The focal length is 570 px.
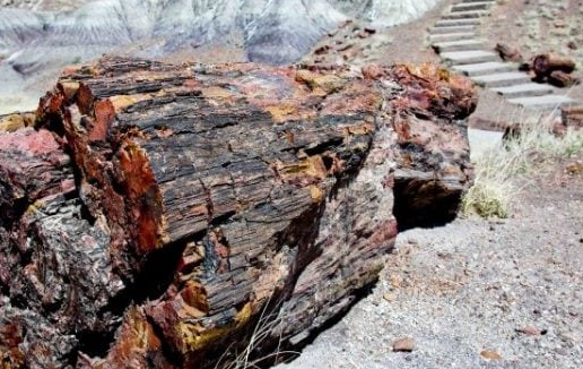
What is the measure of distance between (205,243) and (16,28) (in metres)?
28.6

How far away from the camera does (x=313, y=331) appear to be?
3.46 meters

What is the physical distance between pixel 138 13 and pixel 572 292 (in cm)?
2539

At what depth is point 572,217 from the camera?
5.43 meters

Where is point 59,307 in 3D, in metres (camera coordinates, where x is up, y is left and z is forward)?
(-0.60, 1.14, 2.78)

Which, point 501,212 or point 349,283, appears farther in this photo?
point 501,212

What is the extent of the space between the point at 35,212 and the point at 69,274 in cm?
38

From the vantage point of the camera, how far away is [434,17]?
20542 millimetres

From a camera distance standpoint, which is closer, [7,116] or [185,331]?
[185,331]

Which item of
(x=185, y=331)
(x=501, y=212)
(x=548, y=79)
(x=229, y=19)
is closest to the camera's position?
(x=185, y=331)

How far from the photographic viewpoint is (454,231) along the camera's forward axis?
513 centimetres

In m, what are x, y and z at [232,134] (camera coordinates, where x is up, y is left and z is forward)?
(0.24, 0.28, 2.73)

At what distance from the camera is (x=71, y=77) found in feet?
9.99

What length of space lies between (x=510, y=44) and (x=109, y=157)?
16.3 m

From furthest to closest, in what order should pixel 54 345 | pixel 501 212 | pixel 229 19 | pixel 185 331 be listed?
pixel 229 19 > pixel 501 212 > pixel 54 345 > pixel 185 331

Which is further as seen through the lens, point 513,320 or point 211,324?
point 513,320

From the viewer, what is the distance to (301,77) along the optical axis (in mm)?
3662

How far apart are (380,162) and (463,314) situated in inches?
44.3

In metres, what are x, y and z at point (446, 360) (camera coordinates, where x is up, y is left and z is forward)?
(-1.00, -0.89, 3.31)

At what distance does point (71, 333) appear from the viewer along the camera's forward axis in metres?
2.76

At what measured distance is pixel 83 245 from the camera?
106 inches

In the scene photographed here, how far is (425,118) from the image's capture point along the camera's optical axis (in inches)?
205

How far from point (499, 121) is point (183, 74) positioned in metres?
7.15
